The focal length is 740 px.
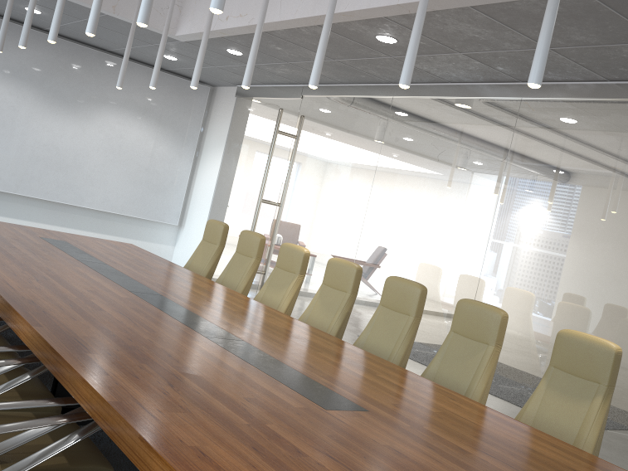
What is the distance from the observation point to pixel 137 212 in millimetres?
12404

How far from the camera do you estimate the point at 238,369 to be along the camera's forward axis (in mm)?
3722

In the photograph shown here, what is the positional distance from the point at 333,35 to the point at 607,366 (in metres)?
4.31

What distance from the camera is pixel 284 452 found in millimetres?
2642

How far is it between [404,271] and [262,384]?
493 cm

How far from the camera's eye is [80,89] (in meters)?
11.5

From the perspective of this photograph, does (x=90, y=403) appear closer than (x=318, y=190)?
Yes

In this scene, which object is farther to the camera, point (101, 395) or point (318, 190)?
point (318, 190)

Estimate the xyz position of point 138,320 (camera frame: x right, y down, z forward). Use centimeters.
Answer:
(-103, 50, 436)

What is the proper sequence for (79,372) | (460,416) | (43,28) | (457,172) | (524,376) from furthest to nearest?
(43,28), (457,172), (524,376), (460,416), (79,372)

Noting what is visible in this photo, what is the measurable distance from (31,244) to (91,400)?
4.12 m

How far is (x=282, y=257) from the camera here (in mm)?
7095

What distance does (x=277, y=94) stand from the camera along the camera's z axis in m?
11.1

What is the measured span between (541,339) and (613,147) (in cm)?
185

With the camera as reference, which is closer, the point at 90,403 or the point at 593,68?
the point at 90,403

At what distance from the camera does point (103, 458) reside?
3.40 meters

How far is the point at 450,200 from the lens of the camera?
25.9 feet

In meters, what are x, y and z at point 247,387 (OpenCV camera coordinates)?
(-0.30, 0.70, 3.41)

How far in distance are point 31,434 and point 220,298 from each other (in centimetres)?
287

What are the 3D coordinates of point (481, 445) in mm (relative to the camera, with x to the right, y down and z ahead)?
(758, 950, 3339)

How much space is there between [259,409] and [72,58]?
9.65 m

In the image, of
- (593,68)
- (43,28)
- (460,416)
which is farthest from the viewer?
(43,28)

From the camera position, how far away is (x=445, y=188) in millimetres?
7989
